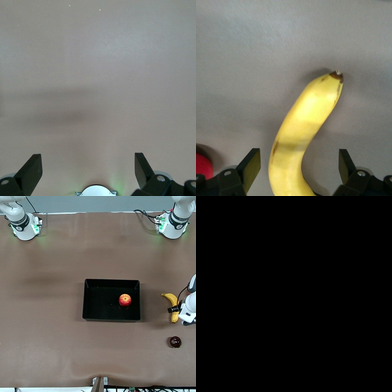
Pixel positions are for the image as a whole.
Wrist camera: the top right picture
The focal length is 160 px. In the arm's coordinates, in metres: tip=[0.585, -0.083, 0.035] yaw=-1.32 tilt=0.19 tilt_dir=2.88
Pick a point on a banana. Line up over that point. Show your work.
Banana: pixel (308, 119)
Going straight down, the gripper lands at: (300, 156)
Error right in the picture ≈ 0.010 m
Error up in the picture ≈ 0.045 m
Picture right, in the arm's axes = (cos(yaw), sin(yaw)) = (cos(-1.32), sin(-1.32)) = (0.248, -0.969)
Picture up, in the arm's axes = (-sin(yaw), cos(yaw)) = (0.969, 0.248)
Move = error right × picture right + error up × picture up = 0.010 × (0.248, -0.969) + 0.045 × (0.969, 0.248) = (0.046, 0.001) m
Goal = tip + move = (0.585, -0.083) + (0.046, 0.001) = (0.631, -0.082) m
Length of the move = √(0.046² + 0.001²) = 0.046 m
Lined up before moving (within 0.02 m)? 0.046 ≥ 0.02, so no
